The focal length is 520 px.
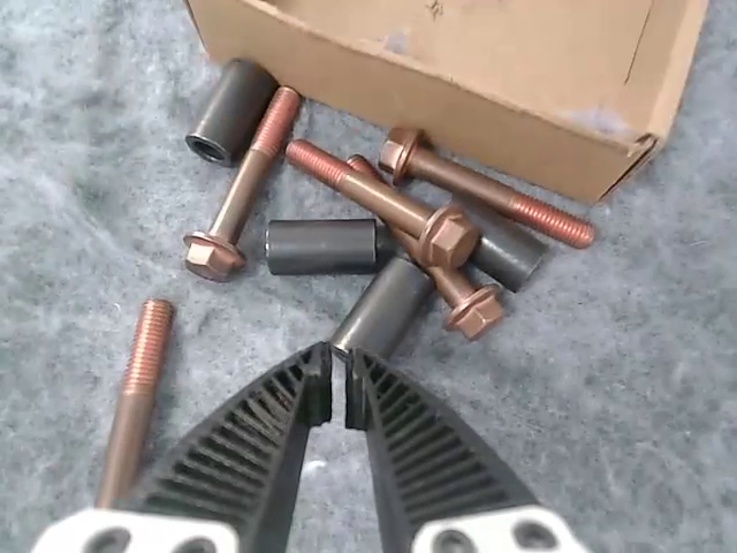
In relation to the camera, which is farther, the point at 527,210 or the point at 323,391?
the point at 527,210

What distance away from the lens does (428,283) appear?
0.16m

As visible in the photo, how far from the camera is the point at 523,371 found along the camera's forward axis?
0.16 metres

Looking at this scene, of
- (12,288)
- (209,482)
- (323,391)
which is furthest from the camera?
(12,288)

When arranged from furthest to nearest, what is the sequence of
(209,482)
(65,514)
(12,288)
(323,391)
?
1. (12,288)
2. (65,514)
3. (323,391)
4. (209,482)

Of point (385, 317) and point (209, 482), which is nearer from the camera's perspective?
point (209, 482)

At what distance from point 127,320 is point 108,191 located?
5.1 centimetres

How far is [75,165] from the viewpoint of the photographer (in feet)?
0.63

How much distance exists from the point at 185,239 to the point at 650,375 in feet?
0.50

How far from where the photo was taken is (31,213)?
0.610 ft

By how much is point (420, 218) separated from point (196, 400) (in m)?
0.09

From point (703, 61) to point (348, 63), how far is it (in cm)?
14.4

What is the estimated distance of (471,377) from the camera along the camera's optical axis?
16.4 cm

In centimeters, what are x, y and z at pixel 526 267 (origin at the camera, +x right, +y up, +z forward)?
(4.5, 0.3, 16.0)

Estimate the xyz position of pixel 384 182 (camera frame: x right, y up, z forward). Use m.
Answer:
(0.001, 0.033, 0.182)

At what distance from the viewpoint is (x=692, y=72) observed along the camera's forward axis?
202 millimetres

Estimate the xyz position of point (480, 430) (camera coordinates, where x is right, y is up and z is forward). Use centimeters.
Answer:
(3.1, -4.7, 15.8)

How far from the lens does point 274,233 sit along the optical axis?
167 mm

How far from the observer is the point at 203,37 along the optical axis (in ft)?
0.62

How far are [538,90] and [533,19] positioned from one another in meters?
0.04

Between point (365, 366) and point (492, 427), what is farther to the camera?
point (492, 427)

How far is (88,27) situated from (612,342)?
0.784ft

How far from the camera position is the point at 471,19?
0.21 m
